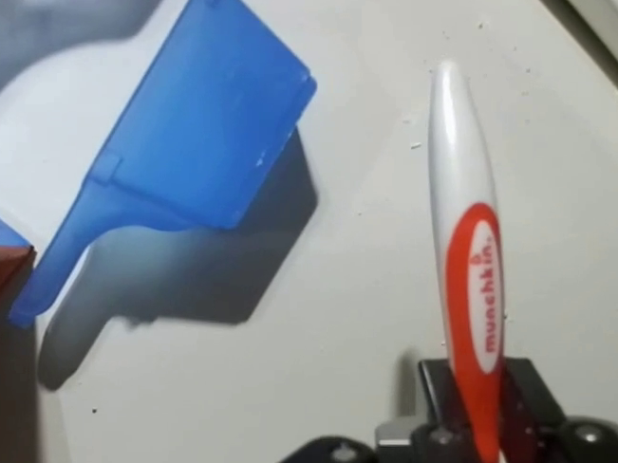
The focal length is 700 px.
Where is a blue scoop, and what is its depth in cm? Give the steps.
Pixel: (206, 124)
Endpoints: (108, 138), (241, 217)
Span in the image = sqrt((241 - 108)^2 + (217 - 138)^2) = 155 px
Actual span ≈ 4.6 cm
Distance = focal length * actual span / span in the image = 700 * 4.6 / 155 = 20.8 cm
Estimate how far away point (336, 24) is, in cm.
26.6
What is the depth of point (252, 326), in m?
0.269
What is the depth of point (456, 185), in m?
0.150
